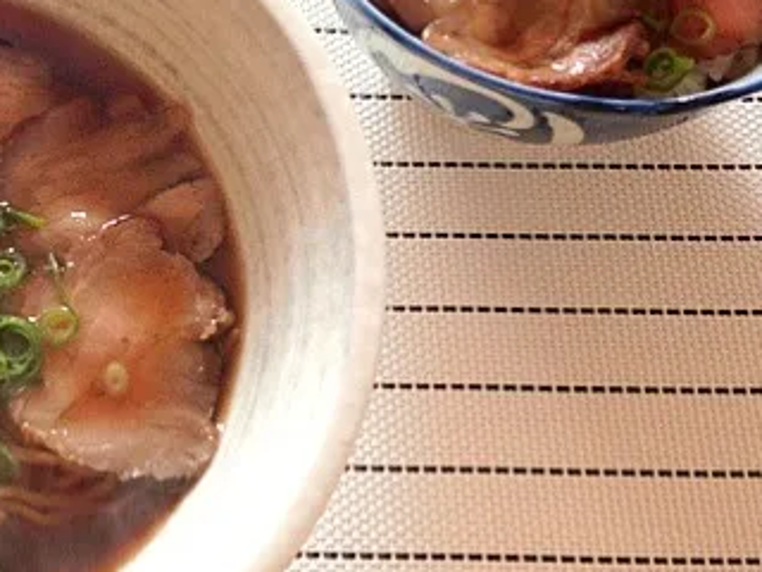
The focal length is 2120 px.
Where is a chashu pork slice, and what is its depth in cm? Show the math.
Position in the image: (129, 358)
Endpoints: (127, 477), (129, 220)
Size in the image = √((129 - 127)² + (477 - 220)²) = 257 px
Real size ≈ 5.1 cm
Depth = focal length · real size / size in the image = 2120 · 5.1 / 257 = 42.1 cm
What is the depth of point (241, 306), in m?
0.42
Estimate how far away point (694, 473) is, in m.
0.45
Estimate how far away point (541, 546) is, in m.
0.44
